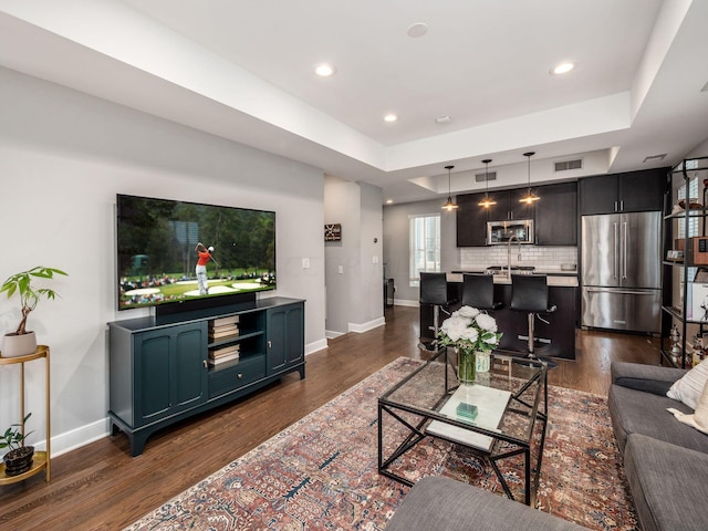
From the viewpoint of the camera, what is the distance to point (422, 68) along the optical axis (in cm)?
280

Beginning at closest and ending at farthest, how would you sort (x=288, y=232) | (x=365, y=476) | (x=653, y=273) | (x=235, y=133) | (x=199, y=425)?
1. (x=365, y=476)
2. (x=199, y=425)
3. (x=235, y=133)
4. (x=288, y=232)
5. (x=653, y=273)

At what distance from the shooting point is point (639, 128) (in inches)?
132

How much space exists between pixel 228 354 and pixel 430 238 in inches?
226

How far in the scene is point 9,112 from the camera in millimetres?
2170

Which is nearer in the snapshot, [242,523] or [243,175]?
[242,523]

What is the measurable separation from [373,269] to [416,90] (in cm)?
326

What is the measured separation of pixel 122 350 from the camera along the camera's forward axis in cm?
241

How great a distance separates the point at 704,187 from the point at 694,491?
328 cm

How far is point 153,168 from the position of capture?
2.87 meters

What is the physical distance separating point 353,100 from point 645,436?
3.28 meters

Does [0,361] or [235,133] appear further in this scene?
[235,133]

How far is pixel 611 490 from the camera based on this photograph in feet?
6.24

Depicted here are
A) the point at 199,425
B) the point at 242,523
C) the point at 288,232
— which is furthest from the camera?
the point at 288,232

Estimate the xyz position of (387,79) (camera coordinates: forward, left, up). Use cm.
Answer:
(296, -29, 160)

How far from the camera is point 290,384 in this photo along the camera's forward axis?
3.52 metres

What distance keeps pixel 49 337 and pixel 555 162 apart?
670cm

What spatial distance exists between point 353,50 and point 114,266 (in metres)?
2.43

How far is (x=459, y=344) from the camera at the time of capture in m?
2.25

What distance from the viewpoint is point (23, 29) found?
5.81ft

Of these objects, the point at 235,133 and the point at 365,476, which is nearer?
the point at 365,476

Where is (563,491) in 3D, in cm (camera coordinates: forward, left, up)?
(190, -116, -125)

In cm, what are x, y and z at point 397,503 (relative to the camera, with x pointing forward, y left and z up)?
(185, -23, -128)
